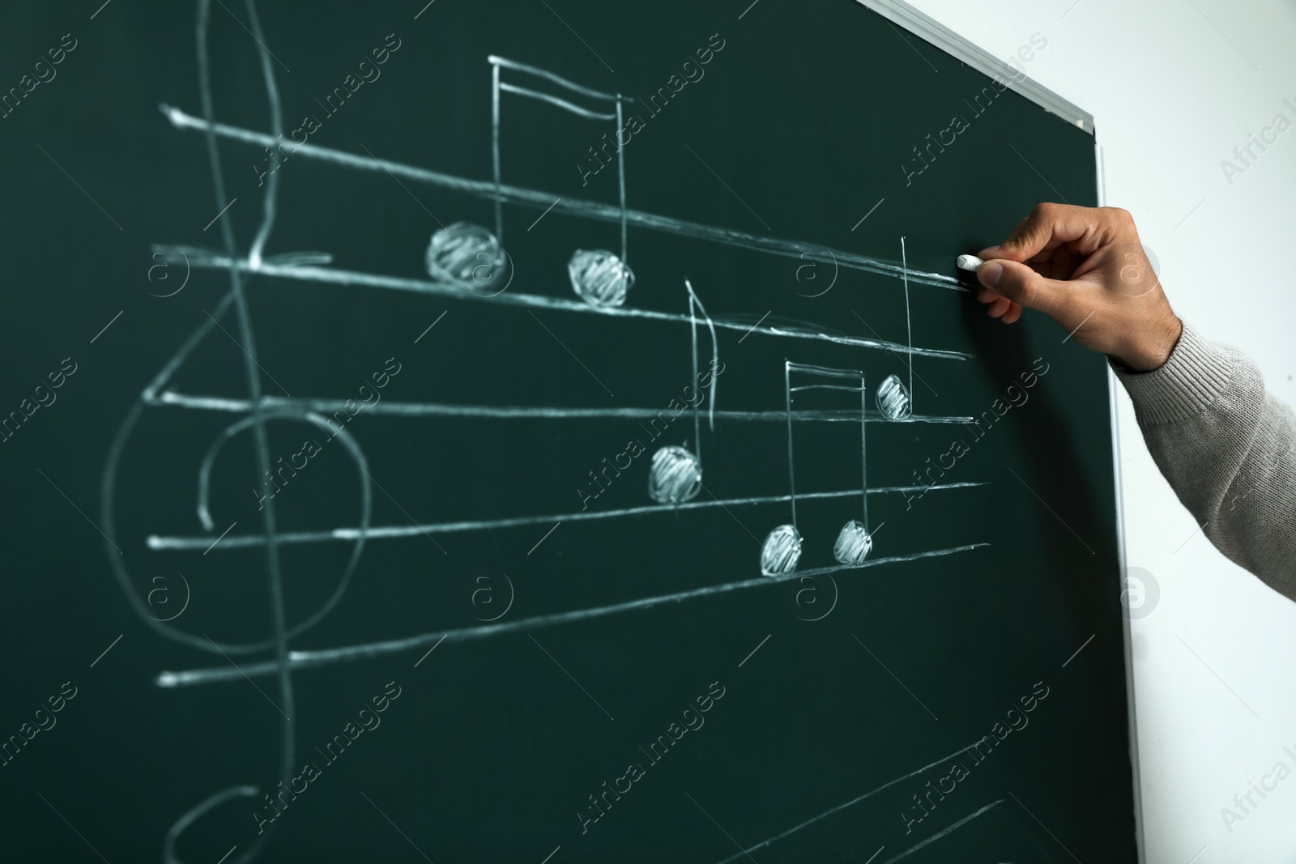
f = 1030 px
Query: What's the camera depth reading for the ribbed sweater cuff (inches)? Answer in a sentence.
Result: The image puts the ribbed sweater cuff at a depth of 25.4 inches.
